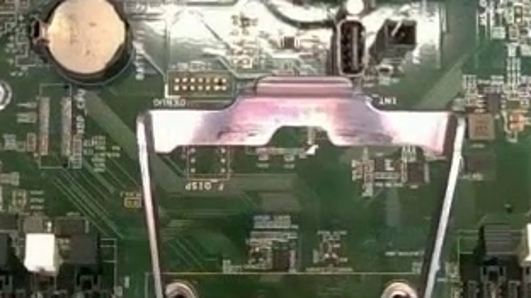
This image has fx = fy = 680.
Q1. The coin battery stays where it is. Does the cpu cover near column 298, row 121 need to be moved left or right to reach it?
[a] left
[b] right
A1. a

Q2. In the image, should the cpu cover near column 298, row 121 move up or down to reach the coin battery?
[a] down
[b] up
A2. b

